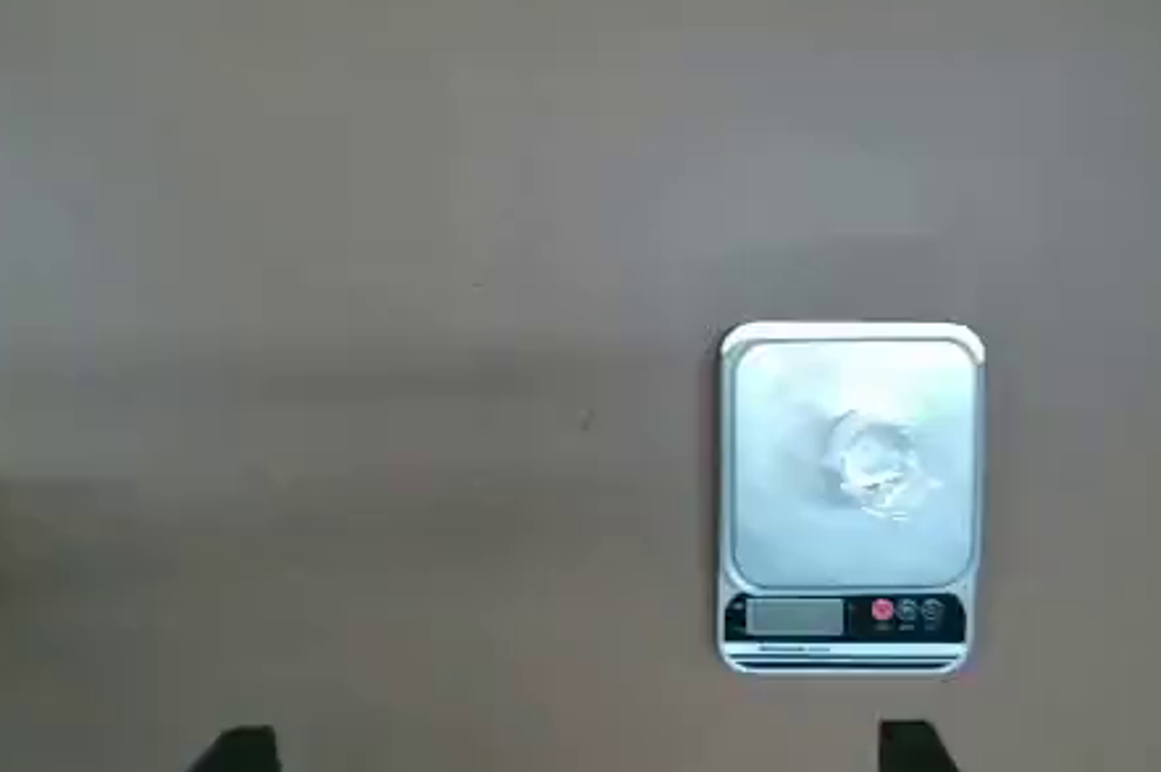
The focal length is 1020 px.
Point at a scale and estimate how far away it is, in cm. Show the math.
Location: (854, 421)
Opposite edges: (846, 670), (853, 323)
Size in the image = sqrt((853 - 846)^2 + (670 - 323)^2) = 347 px
Actual size ≈ 19.9 cm
Distance = focal length * actual size / size in the image = 1020 * 19.9 / 347 = 58.5 cm
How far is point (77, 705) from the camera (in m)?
0.61
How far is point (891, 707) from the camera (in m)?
0.60
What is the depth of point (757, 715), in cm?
60.5
